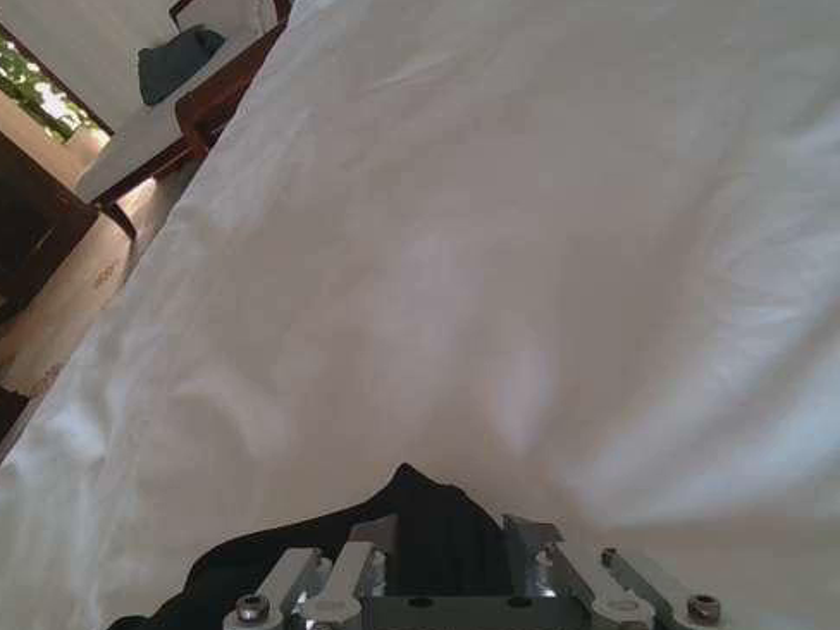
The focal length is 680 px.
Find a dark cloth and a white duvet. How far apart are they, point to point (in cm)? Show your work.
Dark cloth: pixel (166, 67), depth ≈ 327.6 cm
White duvet: pixel (603, 245), depth ≈ 28.9 cm
Offset in the image plane ≈ 199.0 cm
Depth offset = 327.6 - 28.9 = 298.7 cm
Distance = √(offset in the image plane² + depth offset²) = √(199.0² + 298.7²) = 358.9 cm
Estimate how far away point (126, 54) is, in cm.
365.9
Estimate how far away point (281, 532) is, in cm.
26.7
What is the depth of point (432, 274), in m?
0.343
